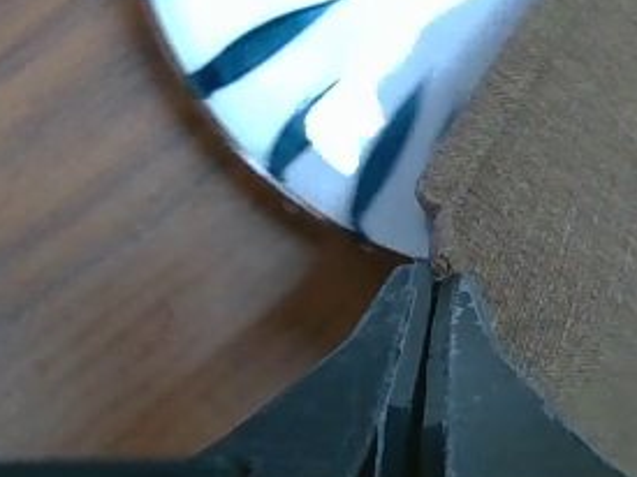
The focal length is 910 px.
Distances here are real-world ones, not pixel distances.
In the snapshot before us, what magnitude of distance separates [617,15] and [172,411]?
159 millimetres

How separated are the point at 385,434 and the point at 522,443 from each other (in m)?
0.013

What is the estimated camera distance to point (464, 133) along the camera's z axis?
230 mm

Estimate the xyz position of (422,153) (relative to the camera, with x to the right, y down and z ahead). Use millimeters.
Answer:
(27, -22, 232)

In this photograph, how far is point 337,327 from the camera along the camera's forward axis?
23.4 centimetres

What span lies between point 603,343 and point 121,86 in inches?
5.59

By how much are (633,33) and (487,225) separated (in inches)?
2.95

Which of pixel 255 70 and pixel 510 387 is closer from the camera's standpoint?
pixel 510 387

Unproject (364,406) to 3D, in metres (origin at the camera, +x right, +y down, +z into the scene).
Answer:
(0.005, 0.016, 0.092)

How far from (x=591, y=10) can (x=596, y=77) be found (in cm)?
2.0

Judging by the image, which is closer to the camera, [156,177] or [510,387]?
[510,387]

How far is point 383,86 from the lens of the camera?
0.760 feet

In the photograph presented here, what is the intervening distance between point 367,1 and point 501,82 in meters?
0.041

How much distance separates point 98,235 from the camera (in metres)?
0.224

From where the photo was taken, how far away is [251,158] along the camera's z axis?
0.707 ft

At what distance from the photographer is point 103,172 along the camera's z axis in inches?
8.86

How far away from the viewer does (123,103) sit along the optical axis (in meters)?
0.227

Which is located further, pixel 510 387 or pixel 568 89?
pixel 568 89

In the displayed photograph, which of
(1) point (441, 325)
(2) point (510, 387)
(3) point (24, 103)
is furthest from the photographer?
(3) point (24, 103)

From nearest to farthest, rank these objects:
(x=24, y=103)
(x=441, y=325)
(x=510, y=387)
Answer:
(x=510, y=387) < (x=441, y=325) < (x=24, y=103)

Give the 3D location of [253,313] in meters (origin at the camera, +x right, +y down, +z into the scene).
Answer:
(-0.015, 0.018, 0.231)

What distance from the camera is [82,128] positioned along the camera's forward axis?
224mm

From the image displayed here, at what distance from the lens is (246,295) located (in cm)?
23.0
